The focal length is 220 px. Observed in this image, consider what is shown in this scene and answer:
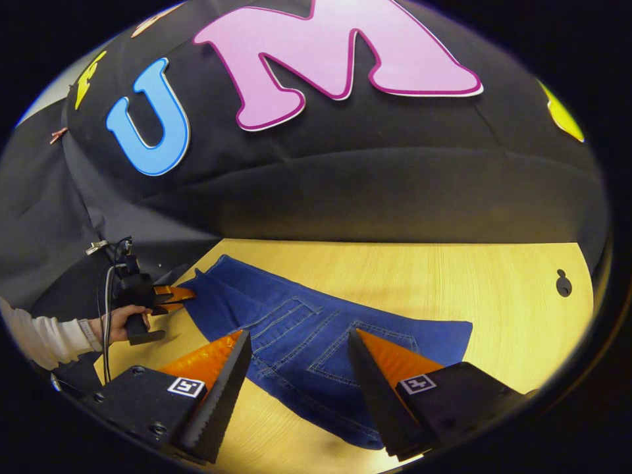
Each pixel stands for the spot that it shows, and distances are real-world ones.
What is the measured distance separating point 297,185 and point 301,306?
0.809ft

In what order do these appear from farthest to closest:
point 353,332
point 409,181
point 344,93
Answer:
point 409,181 > point 344,93 > point 353,332

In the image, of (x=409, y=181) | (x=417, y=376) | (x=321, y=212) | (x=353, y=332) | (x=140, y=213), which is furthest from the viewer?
(x=140, y=213)

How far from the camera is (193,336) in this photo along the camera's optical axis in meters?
0.351

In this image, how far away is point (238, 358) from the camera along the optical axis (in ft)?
0.329

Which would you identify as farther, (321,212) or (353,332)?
(321,212)

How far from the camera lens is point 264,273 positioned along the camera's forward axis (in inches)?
18.34

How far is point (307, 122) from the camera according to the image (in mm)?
263

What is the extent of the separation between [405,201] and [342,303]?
0.225 meters

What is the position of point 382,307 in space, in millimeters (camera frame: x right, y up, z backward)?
(118, -135, -333)

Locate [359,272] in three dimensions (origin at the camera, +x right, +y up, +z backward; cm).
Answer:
(8.8, -8.0, -41.5)

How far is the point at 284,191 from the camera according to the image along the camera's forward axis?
389 mm

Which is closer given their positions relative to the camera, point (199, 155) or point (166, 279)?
point (199, 155)

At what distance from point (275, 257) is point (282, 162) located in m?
0.285

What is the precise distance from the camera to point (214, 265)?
0.555 m

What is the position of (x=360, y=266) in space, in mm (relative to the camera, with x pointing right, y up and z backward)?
(93, -70, -426)

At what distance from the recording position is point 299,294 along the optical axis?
38.6 centimetres

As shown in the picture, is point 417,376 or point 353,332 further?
point 353,332

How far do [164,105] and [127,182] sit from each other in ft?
1.385

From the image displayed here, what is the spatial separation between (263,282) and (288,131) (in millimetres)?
345

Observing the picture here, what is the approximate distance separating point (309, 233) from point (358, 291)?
19.3 cm

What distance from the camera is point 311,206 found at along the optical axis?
1.331ft

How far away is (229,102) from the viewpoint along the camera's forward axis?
0.255 meters
